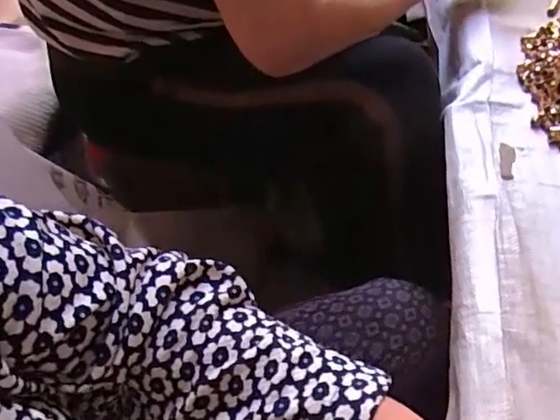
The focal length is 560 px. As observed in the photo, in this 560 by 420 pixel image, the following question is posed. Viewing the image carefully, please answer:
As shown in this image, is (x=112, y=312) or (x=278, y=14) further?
(x=278, y=14)

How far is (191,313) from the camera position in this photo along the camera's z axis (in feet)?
1.086

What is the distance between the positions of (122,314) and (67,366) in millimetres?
38

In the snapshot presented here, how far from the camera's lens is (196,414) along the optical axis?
324mm

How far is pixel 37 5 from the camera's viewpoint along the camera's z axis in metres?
0.593

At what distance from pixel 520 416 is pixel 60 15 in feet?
1.833

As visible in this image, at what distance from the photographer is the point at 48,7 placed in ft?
1.939

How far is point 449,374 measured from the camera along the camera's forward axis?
42.0 cm

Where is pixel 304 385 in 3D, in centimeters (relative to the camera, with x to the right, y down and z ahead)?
(1.4, 9.6, 30.7)

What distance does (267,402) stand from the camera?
0.306 meters

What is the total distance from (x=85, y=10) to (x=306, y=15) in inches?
9.13

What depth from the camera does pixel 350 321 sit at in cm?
43.5

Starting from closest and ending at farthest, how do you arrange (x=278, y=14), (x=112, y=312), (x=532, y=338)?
(x=112, y=312) → (x=532, y=338) → (x=278, y=14)

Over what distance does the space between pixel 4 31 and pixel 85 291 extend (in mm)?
709

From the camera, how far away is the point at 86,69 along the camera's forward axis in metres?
0.645

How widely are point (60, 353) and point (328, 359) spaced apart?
0.472ft

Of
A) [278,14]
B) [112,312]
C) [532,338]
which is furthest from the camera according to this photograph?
[278,14]

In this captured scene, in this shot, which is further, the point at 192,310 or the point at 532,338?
the point at 532,338

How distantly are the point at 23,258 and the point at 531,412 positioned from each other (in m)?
0.306

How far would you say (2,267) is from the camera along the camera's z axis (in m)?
0.268

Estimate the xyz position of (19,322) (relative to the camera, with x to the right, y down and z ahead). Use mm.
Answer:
(-120, 53, 274)

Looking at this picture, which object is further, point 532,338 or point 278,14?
point 278,14

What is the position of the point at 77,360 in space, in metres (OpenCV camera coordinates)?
(-0.108, 0.082, 0.314)
